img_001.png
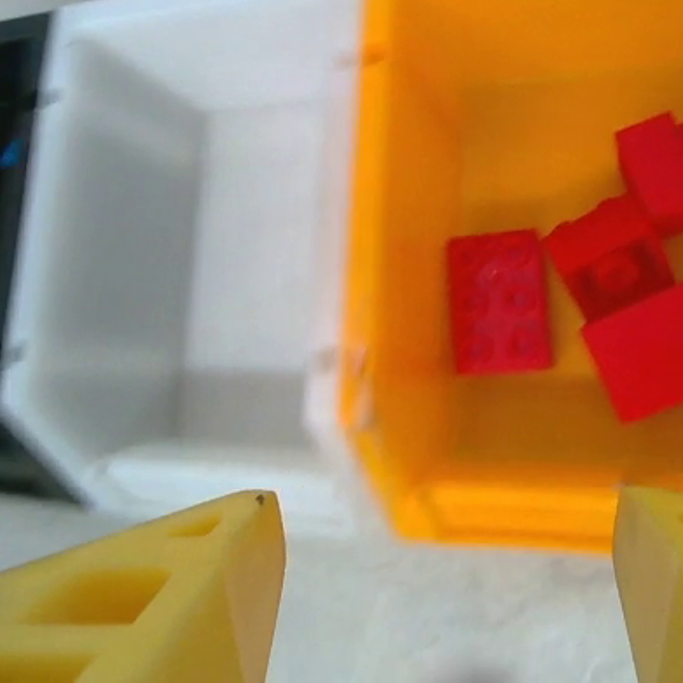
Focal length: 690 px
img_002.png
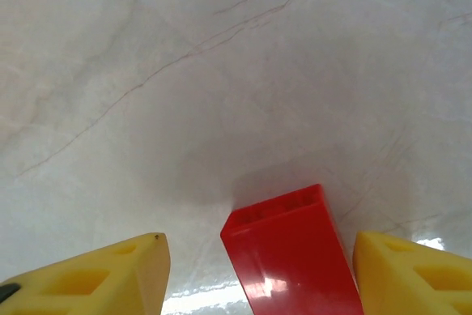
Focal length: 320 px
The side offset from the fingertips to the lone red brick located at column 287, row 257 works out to 8 millimetres to the right.
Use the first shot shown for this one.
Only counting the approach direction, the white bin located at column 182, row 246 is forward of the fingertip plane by 195 millimetres.
